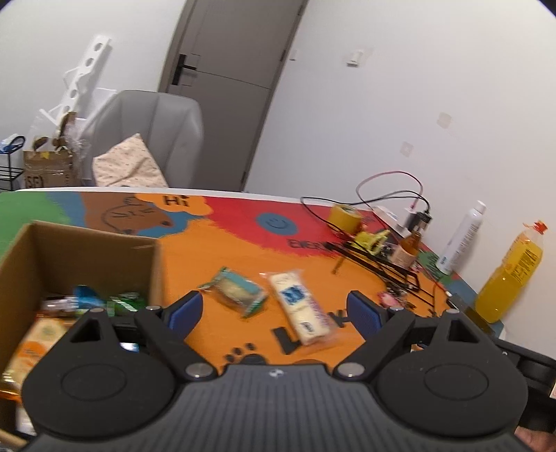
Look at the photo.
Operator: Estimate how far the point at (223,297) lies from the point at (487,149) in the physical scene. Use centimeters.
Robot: approximately 88.2 centimeters
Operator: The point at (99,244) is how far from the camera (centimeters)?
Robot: approximately 21.4 centimeters
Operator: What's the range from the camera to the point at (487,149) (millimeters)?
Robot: approximately 599 millimeters
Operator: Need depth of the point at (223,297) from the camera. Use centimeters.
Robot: approximately 32.6 centimeters
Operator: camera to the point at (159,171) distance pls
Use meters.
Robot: approximately 0.970 meters
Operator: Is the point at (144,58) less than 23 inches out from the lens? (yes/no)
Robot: no
